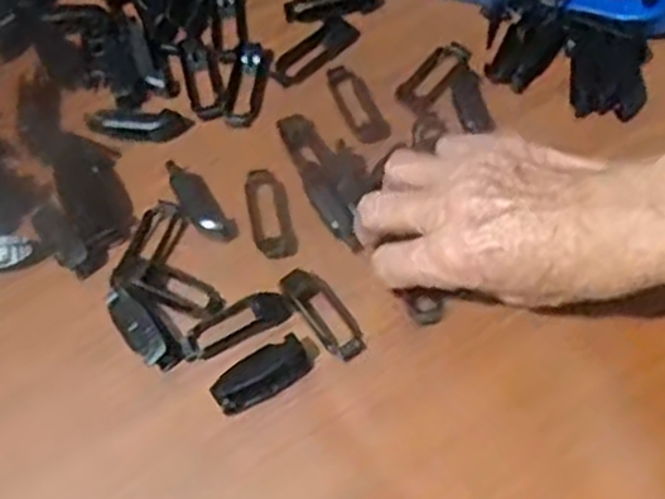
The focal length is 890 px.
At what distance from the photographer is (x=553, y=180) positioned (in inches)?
14.72

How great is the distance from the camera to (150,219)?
1.604 ft

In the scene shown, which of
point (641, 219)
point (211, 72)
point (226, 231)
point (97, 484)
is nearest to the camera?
point (641, 219)

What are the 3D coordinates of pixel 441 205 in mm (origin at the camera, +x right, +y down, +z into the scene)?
(48, -19, 390)

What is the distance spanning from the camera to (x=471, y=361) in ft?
1.409

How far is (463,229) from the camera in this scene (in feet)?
1.243

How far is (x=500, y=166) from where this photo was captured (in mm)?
389

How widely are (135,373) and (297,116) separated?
0.169 meters

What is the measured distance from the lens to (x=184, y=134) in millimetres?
516

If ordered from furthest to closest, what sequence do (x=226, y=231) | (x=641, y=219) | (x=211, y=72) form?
(x=211, y=72) → (x=226, y=231) → (x=641, y=219)

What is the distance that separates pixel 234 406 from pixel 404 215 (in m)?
0.124

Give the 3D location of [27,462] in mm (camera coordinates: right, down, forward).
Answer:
(-148, 104, 438)

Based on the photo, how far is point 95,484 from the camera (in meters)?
0.426

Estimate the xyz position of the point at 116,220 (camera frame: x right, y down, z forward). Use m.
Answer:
(-0.118, -0.016, 0.492)

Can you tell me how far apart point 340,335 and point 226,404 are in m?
0.065

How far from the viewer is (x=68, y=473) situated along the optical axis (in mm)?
431

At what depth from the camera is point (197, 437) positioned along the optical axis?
425mm

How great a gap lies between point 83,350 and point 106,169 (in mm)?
110

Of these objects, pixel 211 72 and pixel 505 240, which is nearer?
pixel 505 240

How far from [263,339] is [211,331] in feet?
0.085

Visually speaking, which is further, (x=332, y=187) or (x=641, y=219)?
(x=332, y=187)

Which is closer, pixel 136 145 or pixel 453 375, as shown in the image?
pixel 453 375

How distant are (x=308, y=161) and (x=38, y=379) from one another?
7.16 inches
